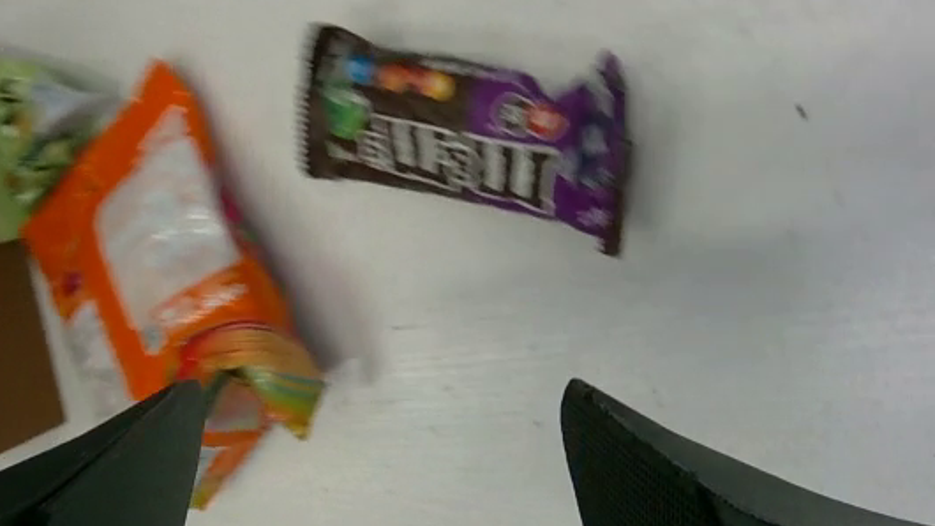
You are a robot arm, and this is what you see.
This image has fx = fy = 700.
Moving forward 4.7 centimetres along where it's aimed, does the hand stay short of the orange packet at (164,292)?
A: Yes
B: No
Answer:
A: Yes
how far forward must the claw go to be level with the purple packet at (431,124)
A: 10.3 centimetres
B: 18.2 centimetres
C: 56.4 centimetres
D: 32.0 centimetres
Answer:
A: 10.3 centimetres
Tell me whether the purple packet at (431,124) is left or right of the end effector.
A: left
B: right
Answer:
B: right
You're trying to reach the orange packet at (164,292). Move left or right?
A: left
B: right
Answer:
A: left
